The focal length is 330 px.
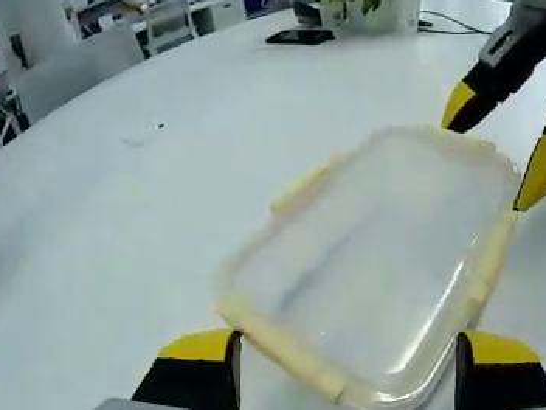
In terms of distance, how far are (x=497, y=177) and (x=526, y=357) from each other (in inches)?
5.36

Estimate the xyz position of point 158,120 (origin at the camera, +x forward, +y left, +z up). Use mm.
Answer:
(498, 190, 130)

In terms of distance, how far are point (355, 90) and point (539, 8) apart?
0.31 metres

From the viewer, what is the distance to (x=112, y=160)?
0.43m

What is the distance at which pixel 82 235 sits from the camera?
0.32 metres

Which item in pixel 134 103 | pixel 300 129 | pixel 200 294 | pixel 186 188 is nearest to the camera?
pixel 200 294

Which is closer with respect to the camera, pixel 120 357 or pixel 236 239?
pixel 120 357

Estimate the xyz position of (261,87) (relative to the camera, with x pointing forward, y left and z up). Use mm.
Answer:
(511, 24, 188)

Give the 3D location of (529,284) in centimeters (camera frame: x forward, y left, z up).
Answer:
(16.7, -16.9, -5.9)

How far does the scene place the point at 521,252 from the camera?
7.37 inches

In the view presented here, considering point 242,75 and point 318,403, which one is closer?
point 318,403

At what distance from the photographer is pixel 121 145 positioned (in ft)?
1.51

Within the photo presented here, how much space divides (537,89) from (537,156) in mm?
393

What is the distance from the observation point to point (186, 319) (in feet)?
0.71

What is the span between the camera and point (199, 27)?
3.04 meters

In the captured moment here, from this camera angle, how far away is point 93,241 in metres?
0.30

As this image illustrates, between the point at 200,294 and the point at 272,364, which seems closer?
the point at 272,364

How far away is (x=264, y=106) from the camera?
449 mm

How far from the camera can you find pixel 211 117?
1.503ft

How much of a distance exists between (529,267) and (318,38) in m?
0.68

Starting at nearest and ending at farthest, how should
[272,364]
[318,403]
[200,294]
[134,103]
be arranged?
[318,403] < [272,364] < [200,294] < [134,103]

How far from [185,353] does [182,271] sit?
0.529 feet

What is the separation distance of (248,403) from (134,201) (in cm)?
24.8
